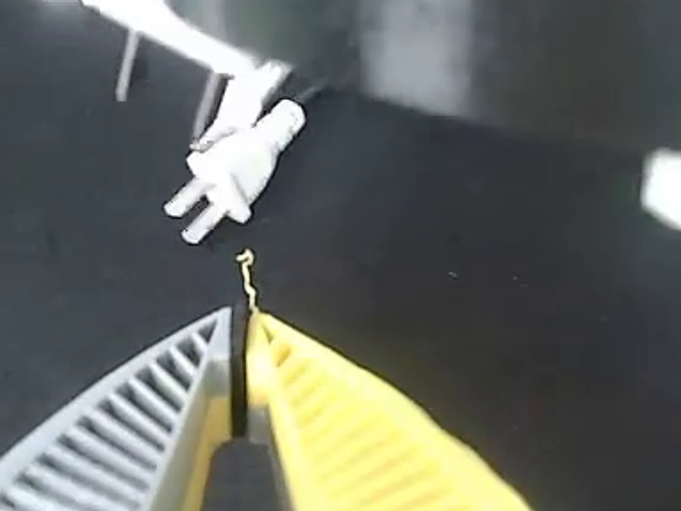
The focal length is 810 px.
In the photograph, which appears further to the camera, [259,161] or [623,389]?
[259,161]

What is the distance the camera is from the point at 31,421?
0.751ft

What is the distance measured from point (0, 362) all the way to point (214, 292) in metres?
0.066

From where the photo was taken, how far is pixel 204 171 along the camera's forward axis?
240mm

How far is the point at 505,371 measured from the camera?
223 mm

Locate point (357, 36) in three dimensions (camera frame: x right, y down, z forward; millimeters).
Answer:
(2, -25, 92)

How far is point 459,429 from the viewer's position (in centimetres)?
21.8

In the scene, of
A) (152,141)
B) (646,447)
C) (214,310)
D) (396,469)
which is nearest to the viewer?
(396,469)

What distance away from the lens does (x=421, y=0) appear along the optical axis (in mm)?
85

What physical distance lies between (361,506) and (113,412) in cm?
3.4

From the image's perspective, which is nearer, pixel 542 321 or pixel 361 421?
pixel 361 421

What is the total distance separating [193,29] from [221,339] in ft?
0.148

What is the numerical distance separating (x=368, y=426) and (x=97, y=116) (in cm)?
20.2

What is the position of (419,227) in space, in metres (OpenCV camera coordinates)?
(0.023, -0.009, 0.242)

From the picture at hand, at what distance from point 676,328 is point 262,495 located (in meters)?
0.117

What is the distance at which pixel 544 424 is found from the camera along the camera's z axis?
217mm

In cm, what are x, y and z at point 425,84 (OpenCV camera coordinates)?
(0.9, -1.9, 8.9)

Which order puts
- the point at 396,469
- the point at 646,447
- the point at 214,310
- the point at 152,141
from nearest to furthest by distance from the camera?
the point at 396,469
the point at 646,447
the point at 214,310
the point at 152,141

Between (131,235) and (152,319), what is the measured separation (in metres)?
0.030

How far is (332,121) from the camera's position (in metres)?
0.261

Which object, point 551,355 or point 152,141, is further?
point 152,141

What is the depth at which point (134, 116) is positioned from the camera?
0.885ft

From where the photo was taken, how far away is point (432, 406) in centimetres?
22.1
